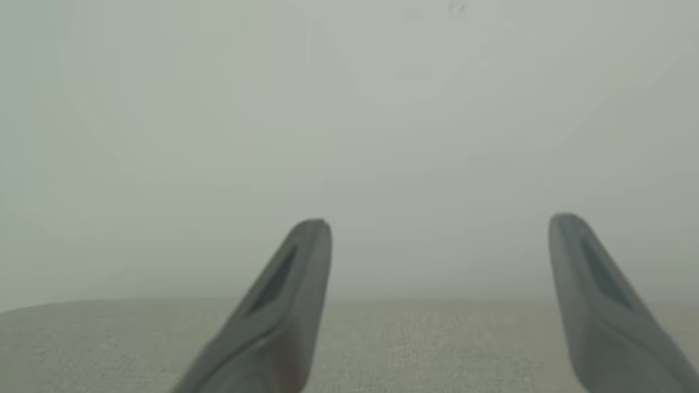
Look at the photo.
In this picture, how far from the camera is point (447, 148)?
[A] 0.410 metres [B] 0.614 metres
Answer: [B] 0.614 metres
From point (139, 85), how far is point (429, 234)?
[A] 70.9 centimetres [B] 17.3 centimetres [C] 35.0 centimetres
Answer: [C] 35.0 centimetres
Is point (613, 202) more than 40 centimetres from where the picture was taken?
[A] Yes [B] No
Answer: [A] Yes
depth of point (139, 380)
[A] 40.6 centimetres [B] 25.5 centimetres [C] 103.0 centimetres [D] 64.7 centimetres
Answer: [A] 40.6 centimetres
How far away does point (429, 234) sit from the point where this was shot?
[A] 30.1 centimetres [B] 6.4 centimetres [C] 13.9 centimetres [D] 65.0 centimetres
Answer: [D] 65.0 centimetres
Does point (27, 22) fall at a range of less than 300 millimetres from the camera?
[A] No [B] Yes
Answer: [A] No
